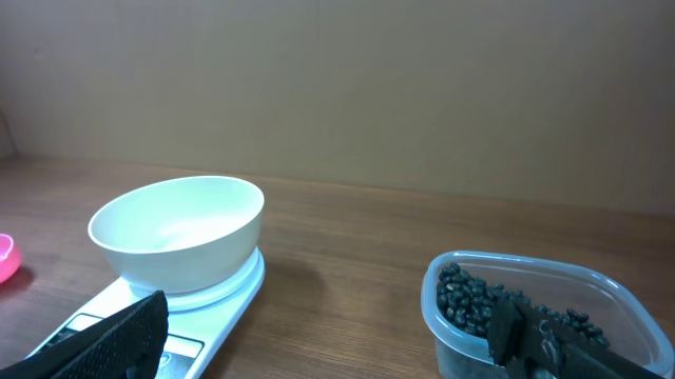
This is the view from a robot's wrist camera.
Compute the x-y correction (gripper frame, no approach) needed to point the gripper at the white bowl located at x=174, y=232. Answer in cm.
Left by 19.1cm and down by 14.3cm

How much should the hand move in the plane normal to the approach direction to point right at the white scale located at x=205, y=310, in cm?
Left by 12.4cm and down by 16.8cm

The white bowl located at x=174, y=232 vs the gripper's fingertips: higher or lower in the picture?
Higher

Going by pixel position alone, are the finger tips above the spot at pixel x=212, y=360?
Yes

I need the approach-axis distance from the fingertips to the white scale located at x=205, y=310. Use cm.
17.4cm

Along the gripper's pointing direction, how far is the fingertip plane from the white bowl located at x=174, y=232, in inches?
10.7in

